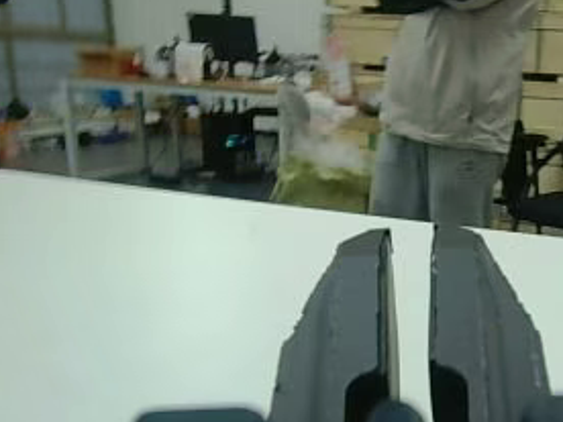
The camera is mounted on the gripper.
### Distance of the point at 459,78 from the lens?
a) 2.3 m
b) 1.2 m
b) 1.2 m

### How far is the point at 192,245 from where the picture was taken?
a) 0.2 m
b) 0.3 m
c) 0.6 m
c) 0.6 m

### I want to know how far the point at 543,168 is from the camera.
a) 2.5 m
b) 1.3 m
a) 2.5 m

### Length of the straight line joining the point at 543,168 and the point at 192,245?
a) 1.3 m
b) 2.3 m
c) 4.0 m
b) 2.3 m

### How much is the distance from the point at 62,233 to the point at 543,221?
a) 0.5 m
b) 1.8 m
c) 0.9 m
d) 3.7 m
b) 1.8 m

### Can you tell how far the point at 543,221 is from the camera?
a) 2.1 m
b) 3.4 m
a) 2.1 m

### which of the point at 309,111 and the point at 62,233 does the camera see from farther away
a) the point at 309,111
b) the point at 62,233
a) the point at 309,111

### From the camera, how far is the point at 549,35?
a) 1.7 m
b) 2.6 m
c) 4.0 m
b) 2.6 m

